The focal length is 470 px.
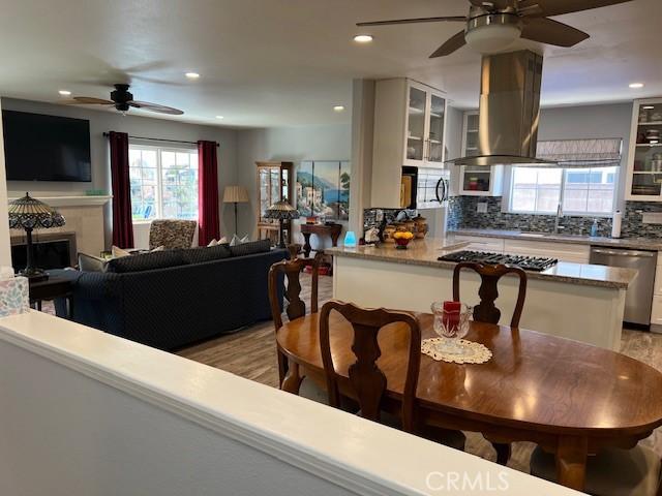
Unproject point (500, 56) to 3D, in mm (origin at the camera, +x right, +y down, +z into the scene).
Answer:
(1216, -1379, 3387)

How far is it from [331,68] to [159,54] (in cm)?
137

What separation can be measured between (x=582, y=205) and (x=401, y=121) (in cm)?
296

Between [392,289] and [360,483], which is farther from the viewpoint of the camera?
[392,289]

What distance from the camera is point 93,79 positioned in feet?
15.1

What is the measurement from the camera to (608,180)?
562 centimetres

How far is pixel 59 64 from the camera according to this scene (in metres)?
4.05

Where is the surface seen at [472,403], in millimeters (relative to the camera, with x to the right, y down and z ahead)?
(450, 496, 1500)

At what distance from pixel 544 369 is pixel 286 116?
5898 millimetres

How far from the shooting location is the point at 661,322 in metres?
4.84

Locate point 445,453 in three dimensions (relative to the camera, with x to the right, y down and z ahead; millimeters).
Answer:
(203, 365, 838)

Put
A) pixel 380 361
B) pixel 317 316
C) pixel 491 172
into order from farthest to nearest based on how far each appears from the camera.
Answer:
1. pixel 491 172
2. pixel 317 316
3. pixel 380 361

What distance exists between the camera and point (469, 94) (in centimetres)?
502

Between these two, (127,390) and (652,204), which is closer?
(127,390)

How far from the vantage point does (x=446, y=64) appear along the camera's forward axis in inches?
148

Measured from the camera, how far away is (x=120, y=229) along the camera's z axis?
715cm

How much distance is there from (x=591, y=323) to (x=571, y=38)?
67.0 inches

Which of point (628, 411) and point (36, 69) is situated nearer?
point (628, 411)

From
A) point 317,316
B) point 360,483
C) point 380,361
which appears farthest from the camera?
point 317,316

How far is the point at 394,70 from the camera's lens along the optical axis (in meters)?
3.98

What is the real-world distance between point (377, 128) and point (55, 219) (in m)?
2.81

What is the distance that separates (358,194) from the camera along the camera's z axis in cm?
442

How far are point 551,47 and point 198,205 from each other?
21.7 feet
